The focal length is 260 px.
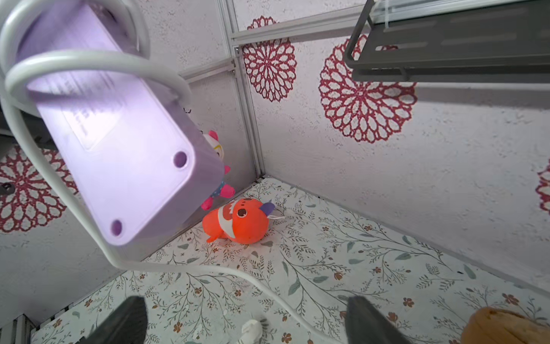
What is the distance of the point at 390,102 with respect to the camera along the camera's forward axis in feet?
1.737

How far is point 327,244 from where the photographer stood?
601 mm

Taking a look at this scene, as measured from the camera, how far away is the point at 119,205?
0.094 m

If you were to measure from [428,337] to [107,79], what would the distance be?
1.699ft

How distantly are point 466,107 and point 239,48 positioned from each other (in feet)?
1.840

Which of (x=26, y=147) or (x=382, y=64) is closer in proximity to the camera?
(x=26, y=147)

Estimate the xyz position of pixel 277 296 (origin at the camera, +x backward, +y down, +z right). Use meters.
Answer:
(-0.491, 0.219, 0.003)

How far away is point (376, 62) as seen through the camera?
399mm

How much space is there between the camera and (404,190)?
0.592 metres

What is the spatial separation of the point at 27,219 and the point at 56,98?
620mm

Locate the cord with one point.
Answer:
(97, 56)

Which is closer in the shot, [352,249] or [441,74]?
[441,74]

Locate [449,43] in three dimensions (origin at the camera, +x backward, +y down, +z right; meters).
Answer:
(-0.368, -0.160, 0.230)

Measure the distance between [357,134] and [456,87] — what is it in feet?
0.655

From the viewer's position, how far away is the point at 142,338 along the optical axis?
9.0cm

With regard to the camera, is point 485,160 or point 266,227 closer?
point 485,160

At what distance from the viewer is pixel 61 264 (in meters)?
0.575

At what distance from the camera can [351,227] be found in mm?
636
